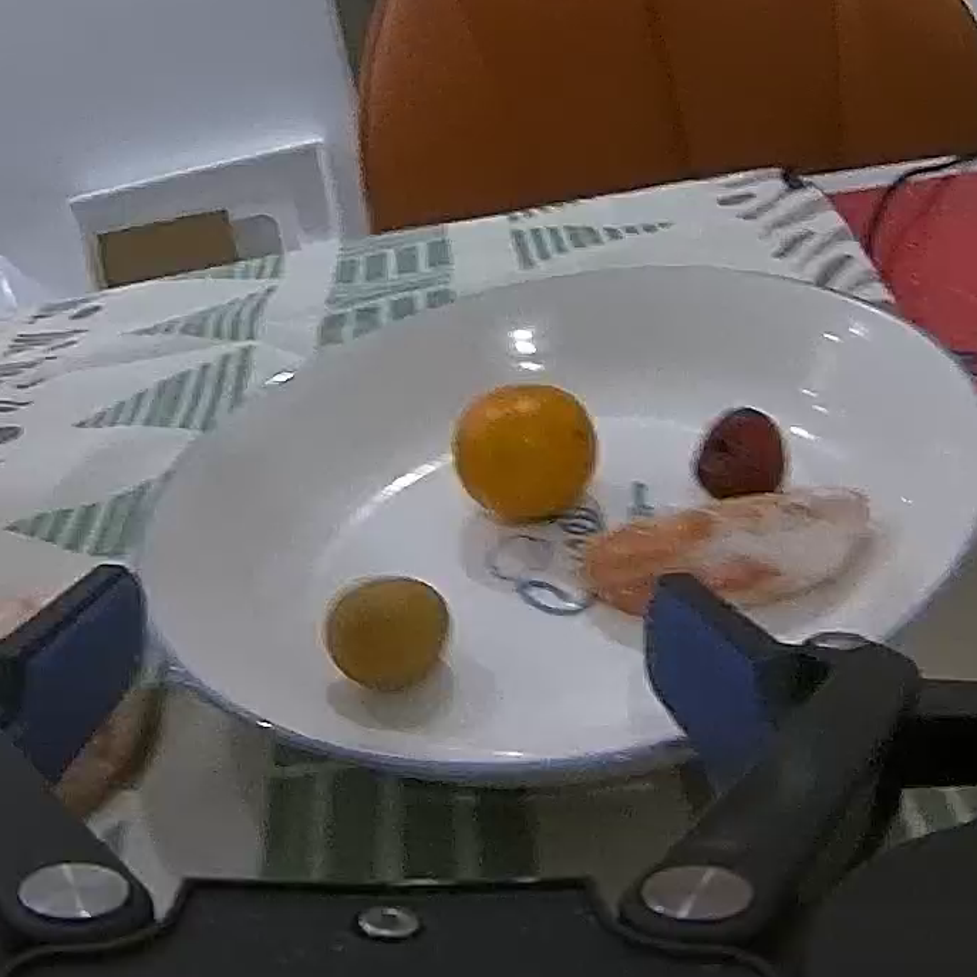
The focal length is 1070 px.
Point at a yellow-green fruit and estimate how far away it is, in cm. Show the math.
Pixel: (386, 627)
Opposite edges: (324, 634), (448, 634)
Apparent size = 448 − 324 = 124 px
True size ≈ 2.8 cm
Depth = focal length × true size / apparent size = 1070 × 2.8 / 124 = 24.2 cm
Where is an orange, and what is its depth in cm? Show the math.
Pixel: (519, 442)
Opposite edges: (454, 452), (596, 452)
Apparent size = 596 − 454 = 142 px
True size ≈ 3.7 cm
Depth = focal length × true size / apparent size = 1070 × 3.7 / 142 = 27.9 cm
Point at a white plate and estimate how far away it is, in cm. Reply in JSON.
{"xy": [323, 487], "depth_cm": 30.3}
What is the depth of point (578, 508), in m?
0.284
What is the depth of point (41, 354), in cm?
50.3
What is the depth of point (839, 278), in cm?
34.2
